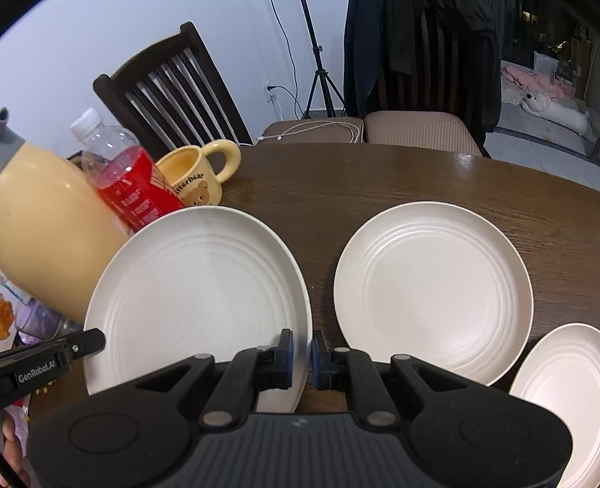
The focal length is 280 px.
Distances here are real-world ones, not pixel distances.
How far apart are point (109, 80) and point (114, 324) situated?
0.61 m

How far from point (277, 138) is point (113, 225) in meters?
0.80

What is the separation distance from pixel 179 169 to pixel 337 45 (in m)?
1.24

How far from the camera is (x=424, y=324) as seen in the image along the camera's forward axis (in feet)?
0.77

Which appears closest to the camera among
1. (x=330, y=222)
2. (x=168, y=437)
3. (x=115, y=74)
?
(x=168, y=437)

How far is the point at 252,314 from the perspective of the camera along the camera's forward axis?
17.3cm

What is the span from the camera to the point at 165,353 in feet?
0.57

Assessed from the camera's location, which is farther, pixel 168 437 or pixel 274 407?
pixel 274 407

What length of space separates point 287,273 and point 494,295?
20.9cm

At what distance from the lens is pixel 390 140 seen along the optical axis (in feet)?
2.47

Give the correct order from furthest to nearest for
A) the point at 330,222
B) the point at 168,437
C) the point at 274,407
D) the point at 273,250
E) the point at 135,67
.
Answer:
the point at 135,67 > the point at 330,222 > the point at 273,250 > the point at 274,407 > the point at 168,437

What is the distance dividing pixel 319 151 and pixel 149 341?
1.143ft

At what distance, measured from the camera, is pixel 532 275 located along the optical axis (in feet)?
0.76

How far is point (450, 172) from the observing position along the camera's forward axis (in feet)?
1.07

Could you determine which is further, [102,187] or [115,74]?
[115,74]

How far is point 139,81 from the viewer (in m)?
0.51

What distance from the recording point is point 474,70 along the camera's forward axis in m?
0.59

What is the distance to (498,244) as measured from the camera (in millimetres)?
238

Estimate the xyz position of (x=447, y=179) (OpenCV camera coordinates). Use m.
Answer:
(0.195, -0.122, 0.321)

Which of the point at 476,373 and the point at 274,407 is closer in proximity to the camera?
the point at 274,407

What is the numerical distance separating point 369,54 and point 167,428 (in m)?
0.99

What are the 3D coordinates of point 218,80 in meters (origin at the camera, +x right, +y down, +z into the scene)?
(-0.280, -0.644, 0.753)

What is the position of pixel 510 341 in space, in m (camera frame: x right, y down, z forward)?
(0.192, 0.065, 0.196)
